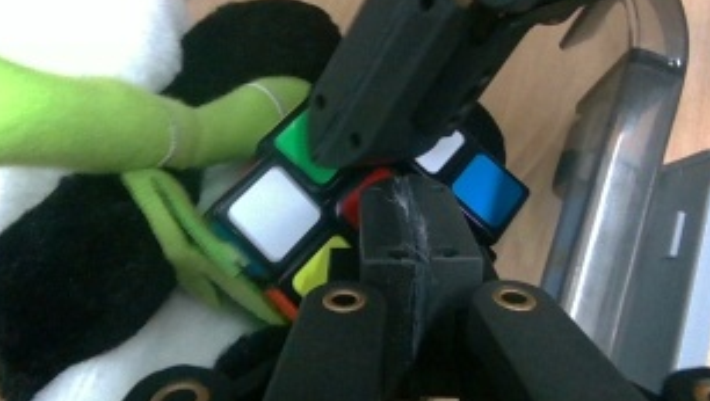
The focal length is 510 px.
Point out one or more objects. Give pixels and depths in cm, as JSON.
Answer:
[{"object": "green bamboo stalk", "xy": [35, 119], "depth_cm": 8.0}, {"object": "colour-tiled puzzle cube", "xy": [274, 209], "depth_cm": 10.3}]

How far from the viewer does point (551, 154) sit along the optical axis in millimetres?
221

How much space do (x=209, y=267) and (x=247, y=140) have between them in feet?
0.117

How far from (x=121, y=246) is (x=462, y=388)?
75mm

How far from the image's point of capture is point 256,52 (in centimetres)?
14.0

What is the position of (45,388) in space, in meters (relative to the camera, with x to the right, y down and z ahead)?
(-0.067, 0.041, 0.108)

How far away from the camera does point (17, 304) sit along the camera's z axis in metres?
0.104

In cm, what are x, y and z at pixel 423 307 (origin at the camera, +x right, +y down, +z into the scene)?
(1.0, 1.6, 7.4)

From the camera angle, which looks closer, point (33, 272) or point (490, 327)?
point (490, 327)

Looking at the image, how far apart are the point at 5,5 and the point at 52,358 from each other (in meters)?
0.079

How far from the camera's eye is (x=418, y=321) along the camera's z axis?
7.5cm

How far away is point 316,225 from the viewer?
10.0 cm

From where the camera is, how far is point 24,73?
0.081m

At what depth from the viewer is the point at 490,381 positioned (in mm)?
65

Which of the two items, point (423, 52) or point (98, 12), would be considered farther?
point (98, 12)

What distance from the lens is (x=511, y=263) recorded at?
0.208 m

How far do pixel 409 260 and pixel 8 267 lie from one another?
0.286 ft
